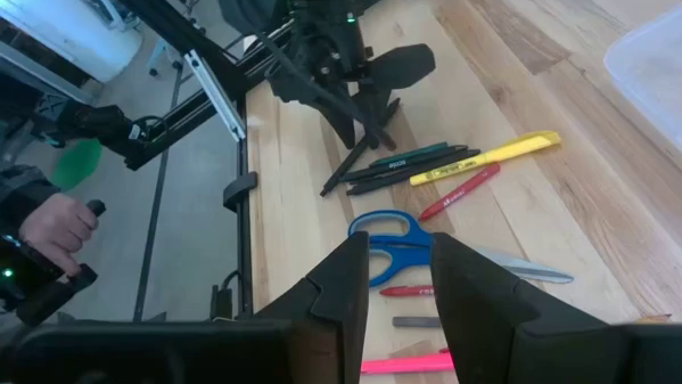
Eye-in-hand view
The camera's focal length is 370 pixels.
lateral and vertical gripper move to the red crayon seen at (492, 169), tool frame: Right 10.4 centimeters, then down 5.1 centimeters.
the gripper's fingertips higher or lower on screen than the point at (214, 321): Higher.
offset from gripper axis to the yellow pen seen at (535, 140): Right 13.7 centimeters, then down 2.3 centimeters.
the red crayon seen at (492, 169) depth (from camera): 33.4 centimeters.
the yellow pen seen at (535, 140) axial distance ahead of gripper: 21.6 centimeters.
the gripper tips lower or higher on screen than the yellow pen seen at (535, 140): Lower.
